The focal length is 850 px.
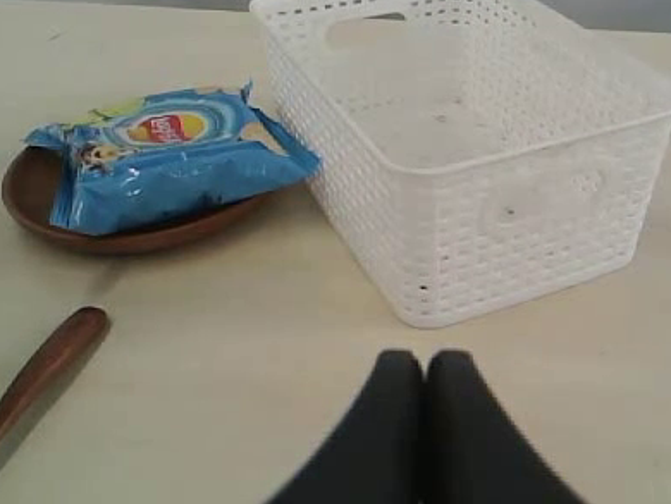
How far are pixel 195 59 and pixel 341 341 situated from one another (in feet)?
1.095

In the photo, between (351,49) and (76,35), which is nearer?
(351,49)

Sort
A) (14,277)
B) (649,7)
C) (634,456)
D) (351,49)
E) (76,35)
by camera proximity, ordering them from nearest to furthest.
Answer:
1. (634,456)
2. (14,277)
3. (351,49)
4. (76,35)
5. (649,7)

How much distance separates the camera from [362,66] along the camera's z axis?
54.0cm

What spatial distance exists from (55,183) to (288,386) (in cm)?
20.5

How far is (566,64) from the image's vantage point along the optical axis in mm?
455

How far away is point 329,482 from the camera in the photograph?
3.21 inches

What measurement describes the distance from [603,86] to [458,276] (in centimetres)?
14.1

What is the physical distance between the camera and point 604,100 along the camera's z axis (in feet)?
1.408

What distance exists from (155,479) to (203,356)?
0.213 ft

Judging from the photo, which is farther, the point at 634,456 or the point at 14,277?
the point at 14,277

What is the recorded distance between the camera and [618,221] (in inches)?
15.50

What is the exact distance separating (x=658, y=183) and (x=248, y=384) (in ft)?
0.867

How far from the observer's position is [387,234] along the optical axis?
0.370 meters

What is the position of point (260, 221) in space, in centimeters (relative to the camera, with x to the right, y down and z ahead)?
(-4.1, -1.7, 46.8)

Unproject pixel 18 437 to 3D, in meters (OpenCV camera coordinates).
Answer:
(-0.125, 0.073, 0.355)

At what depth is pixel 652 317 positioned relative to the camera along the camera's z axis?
390mm

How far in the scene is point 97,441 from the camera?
350mm

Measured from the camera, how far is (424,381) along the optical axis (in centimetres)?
10.6

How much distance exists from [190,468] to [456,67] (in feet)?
1.108

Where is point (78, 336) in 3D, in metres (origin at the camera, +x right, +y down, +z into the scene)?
(-0.113, 0.037, 0.392)

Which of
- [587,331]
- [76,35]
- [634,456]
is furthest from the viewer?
[76,35]

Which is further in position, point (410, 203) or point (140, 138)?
point (140, 138)
